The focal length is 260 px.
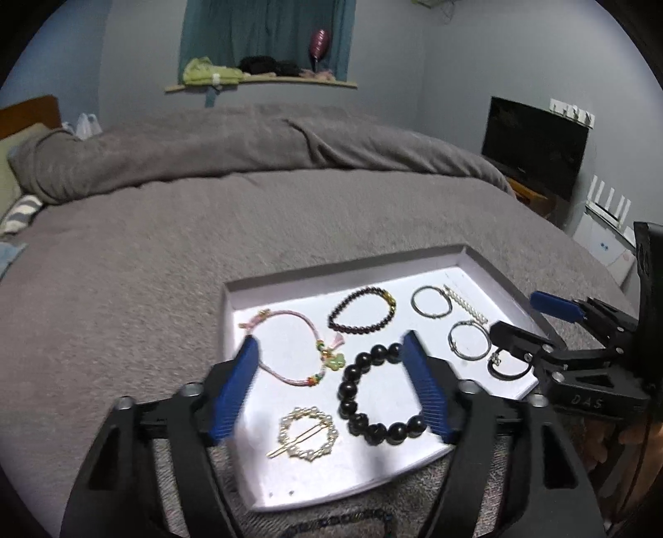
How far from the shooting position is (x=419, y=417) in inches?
5.91

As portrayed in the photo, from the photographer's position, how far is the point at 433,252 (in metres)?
0.286

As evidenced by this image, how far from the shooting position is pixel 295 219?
38.9cm

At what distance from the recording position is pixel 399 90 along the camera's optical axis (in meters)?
1.924

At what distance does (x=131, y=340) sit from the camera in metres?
0.186

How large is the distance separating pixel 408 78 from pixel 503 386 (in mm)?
2659

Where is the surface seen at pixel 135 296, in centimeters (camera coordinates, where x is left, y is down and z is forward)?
(22.6, 2.8, 22.9)

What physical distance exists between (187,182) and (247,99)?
1682 mm

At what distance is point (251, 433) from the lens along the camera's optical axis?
0.146 m

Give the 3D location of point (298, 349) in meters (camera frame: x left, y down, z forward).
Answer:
(0.029, 0.065, 0.209)

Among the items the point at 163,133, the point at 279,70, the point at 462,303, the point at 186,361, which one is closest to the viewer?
the point at 186,361

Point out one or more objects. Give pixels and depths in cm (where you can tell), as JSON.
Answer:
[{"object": "large black bead bracelet", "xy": [347, 389]}, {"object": "pearl ring clip", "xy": [308, 434]}, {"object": "grey blanket", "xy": [207, 231], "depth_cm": 34.8}, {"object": "shallow white tray", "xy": [348, 265], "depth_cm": 25.5}, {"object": "pink cord bracelet", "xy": [310, 322]}, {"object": "black screen", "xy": [534, 145]}]

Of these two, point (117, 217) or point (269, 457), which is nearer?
point (269, 457)

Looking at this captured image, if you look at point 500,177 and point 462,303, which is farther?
point 500,177

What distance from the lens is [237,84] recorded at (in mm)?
1528

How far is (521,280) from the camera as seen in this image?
0.304 m

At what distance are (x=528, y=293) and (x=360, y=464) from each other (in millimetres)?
315

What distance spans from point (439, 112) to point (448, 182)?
1800mm
